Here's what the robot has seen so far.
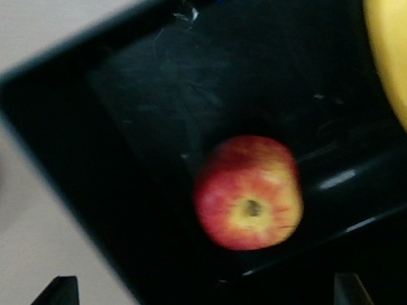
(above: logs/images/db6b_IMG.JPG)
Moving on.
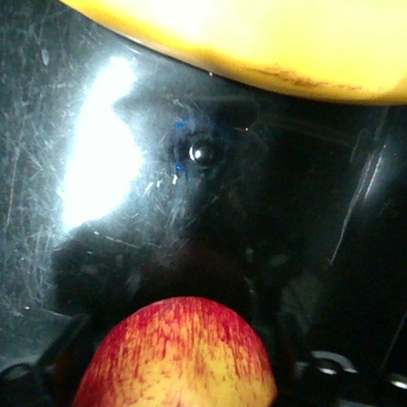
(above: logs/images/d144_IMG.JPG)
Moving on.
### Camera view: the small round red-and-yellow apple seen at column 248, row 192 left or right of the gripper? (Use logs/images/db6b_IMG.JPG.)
right

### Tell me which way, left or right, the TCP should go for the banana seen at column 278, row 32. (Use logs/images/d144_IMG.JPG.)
right

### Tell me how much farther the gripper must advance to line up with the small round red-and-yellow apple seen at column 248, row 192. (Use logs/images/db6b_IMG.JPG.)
about 0.101 m

